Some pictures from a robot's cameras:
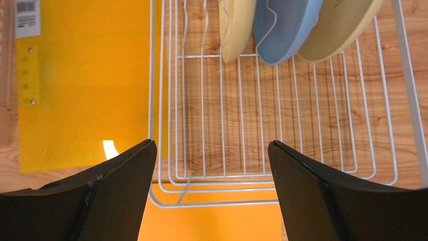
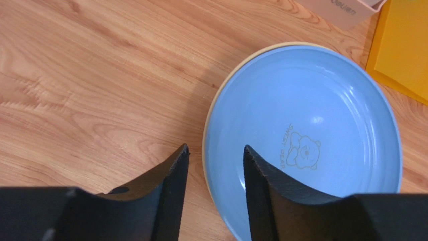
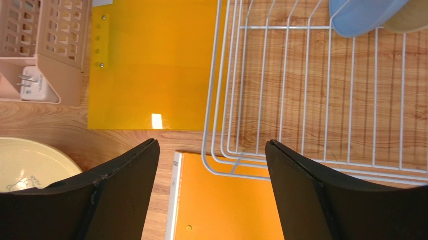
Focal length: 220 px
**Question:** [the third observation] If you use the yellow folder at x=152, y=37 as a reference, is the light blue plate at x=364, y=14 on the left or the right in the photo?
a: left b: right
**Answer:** b

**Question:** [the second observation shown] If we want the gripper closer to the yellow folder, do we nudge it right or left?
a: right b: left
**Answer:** a

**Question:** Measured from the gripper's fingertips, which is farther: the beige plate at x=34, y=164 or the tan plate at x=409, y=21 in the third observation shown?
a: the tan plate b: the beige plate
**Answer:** b

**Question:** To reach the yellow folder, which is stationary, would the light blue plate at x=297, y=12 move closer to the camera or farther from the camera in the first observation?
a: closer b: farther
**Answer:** b

